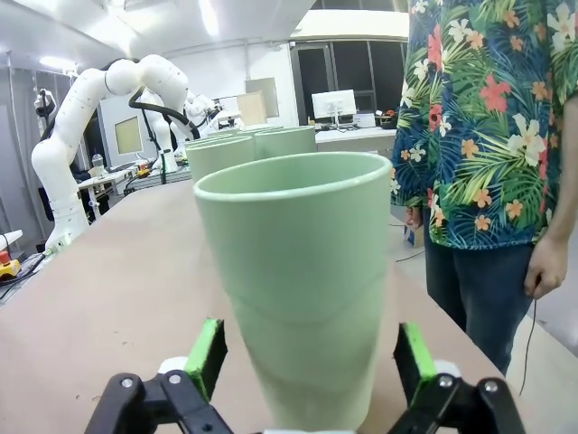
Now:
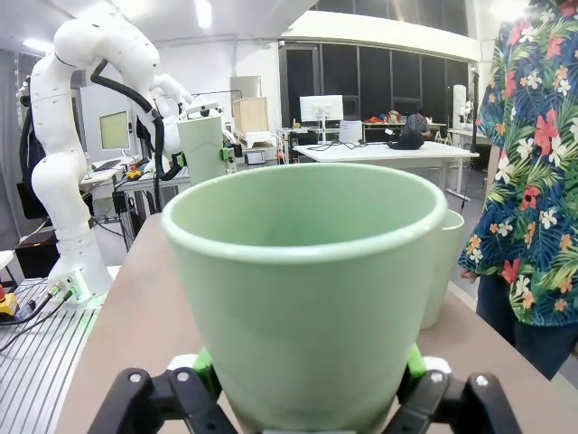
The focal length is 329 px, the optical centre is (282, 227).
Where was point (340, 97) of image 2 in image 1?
[351, 91]
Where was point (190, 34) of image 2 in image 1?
[200, 43]
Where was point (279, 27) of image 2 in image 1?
[286, 28]
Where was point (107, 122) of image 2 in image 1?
[121, 128]
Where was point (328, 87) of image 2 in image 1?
[342, 83]
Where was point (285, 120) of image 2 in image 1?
[302, 119]
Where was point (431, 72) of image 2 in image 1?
hidden
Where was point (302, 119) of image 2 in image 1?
[316, 116]
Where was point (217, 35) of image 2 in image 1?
[226, 41]
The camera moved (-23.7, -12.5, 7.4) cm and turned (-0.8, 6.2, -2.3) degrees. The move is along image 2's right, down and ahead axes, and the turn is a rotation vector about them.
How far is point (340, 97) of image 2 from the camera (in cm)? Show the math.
Match in image 1: (351, 91)
Lens distortion: too large to triangulate
Depth by eye ≈ 462.9 cm
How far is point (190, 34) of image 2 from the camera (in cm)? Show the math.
Match in image 1: (200, 43)
Lens distortion: too large to triangulate
Depth by eye ≈ 424.7 cm
